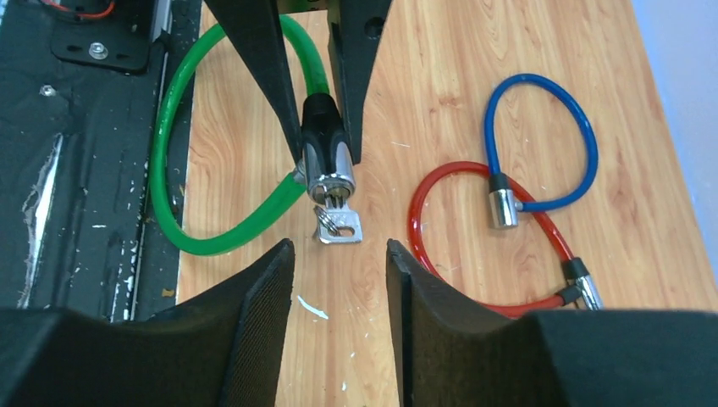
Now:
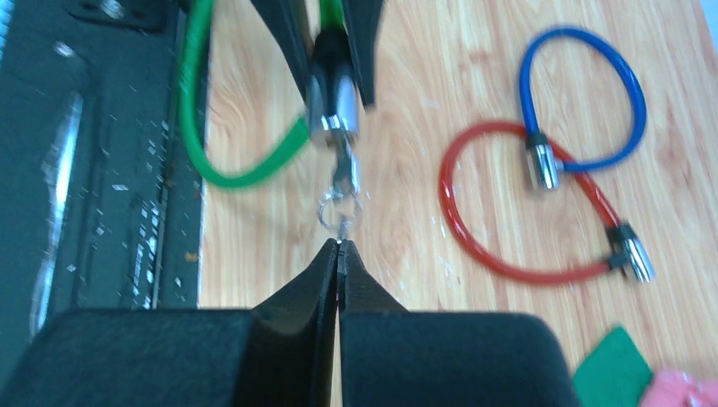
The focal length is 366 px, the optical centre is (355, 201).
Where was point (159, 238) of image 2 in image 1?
[136, 275]
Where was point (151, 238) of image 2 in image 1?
[129, 277]
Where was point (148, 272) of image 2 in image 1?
[124, 310]
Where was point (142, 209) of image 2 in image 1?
[121, 248]
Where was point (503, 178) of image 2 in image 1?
[467, 216]
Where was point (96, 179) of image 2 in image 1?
[74, 217]
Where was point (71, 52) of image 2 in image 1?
[54, 93]
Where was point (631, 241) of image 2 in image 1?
[583, 274]
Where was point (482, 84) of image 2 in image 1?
[450, 126]
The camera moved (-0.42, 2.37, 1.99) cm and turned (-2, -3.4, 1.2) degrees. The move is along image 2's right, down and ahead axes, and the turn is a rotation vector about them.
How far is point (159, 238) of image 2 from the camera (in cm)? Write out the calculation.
Match in image 1: (136, 275)
Lens distortion: small
With the camera's turn undone = (136, 275) rotated by (2, 3.4, -1.2) degrees = (167, 264)
Shift in y = 264 - 238 = 26 px
Pixels from centre = 264 - 201 = 63 px
Depth = (focal length × move down - pixels from centre × move ahead) / shift = (366 × 2.37 - 63 × 1.99) / 26 = (867.42 - 125.37) / 26 = 742.05 / 26 = 28.5 cm
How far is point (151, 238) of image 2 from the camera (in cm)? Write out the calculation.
Match in image 1: (129, 277)
Lens distortion: small
With the camera's turn undone = (129, 277) rotated by (2, 3.4, -1.2) degrees = (161, 266)
Shift in y = 266 - 238 = 28 px
Pixels from centre = 266 - 201 = 65 px
Depth = (focal length × move down - pixels from centre × move ahead) / shift = (366 × 2.37 - 65 × 1.99) / 28 = (867.42 - 129.35) / 28 = 738.07 / 28 = 26.4 cm
